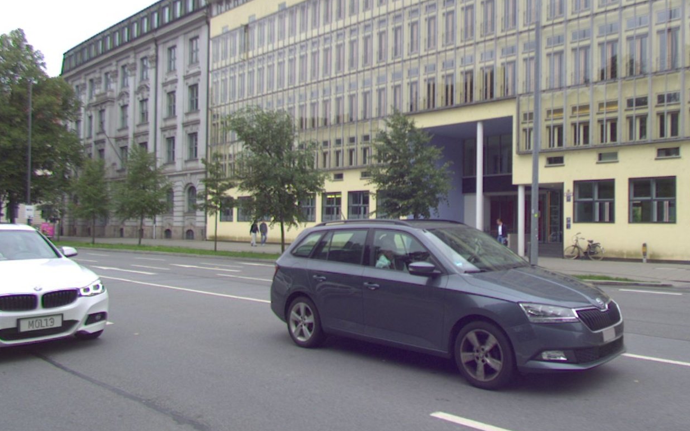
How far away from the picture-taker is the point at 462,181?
3513cm

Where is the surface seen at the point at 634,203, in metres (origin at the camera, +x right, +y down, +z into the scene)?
(12.66, -0.52, 23.43)

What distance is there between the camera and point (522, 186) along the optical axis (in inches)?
1064

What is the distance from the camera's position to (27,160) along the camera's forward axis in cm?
5527

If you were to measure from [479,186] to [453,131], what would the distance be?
400 centimetres

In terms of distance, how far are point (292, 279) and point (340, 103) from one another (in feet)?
102

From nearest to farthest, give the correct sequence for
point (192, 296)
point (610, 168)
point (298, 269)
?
point (298, 269) → point (192, 296) → point (610, 168)

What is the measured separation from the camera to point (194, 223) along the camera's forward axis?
49943 mm

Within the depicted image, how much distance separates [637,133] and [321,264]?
21.4m

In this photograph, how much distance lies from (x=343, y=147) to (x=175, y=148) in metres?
22.4

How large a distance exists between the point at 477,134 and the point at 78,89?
5300cm

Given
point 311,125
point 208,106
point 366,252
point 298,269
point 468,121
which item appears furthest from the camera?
point 208,106

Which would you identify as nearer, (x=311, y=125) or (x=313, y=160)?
(x=313, y=160)

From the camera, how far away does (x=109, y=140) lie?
6132cm

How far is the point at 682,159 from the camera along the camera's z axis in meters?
21.6

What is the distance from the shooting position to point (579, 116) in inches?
974

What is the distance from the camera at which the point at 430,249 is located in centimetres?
685

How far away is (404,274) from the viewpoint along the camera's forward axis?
550 centimetres

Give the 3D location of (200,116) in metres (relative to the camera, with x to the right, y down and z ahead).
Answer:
(-12.24, -8.25, 49.38)

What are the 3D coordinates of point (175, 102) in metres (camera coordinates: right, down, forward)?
(-15.36, -10.04, 52.78)

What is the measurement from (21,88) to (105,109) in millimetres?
8403

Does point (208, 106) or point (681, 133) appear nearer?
point (681, 133)

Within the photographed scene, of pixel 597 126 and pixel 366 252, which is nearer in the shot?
pixel 366 252
